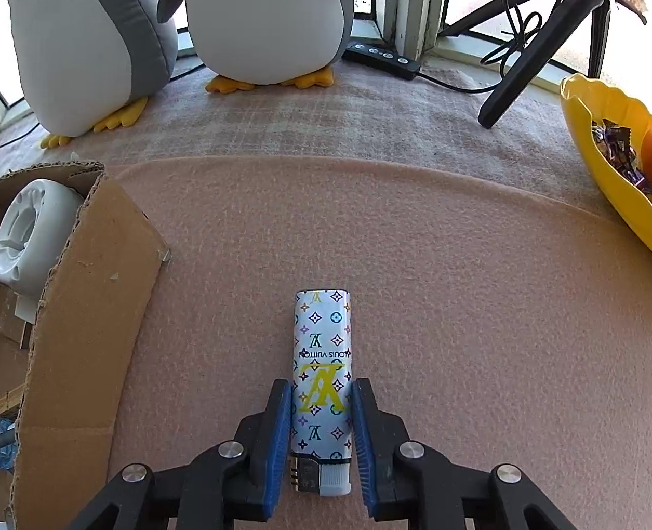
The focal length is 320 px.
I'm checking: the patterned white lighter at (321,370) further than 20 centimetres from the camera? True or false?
false
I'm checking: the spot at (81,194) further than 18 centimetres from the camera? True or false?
false
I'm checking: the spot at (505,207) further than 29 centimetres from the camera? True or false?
false
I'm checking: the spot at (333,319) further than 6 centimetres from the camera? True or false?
true
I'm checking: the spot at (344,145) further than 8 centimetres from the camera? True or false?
true
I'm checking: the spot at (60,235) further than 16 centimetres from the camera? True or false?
false
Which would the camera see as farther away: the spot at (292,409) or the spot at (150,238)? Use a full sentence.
From the camera's viewpoint, the farther of the spot at (292,409) and the spot at (150,238) is the spot at (150,238).
